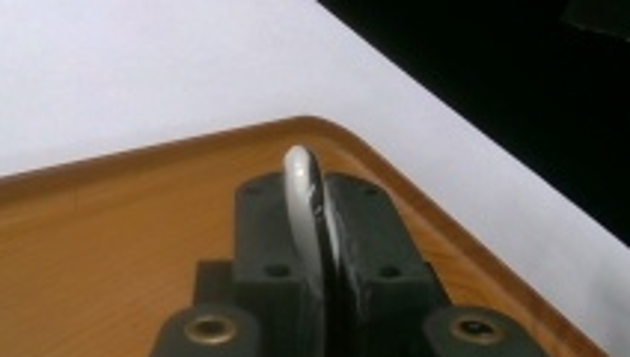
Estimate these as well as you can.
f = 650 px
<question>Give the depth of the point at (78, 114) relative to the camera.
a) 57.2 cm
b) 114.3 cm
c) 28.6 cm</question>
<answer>c</answer>
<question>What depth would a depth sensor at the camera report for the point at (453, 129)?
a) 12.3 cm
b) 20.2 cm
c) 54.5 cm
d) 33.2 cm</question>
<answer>c</answer>
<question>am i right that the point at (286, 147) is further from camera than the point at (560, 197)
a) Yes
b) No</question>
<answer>b</answer>
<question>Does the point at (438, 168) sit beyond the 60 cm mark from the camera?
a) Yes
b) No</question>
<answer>b</answer>
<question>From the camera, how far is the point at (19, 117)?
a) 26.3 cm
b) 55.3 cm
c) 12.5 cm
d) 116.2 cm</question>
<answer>a</answer>
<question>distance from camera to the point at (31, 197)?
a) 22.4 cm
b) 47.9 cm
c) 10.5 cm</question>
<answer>a</answer>
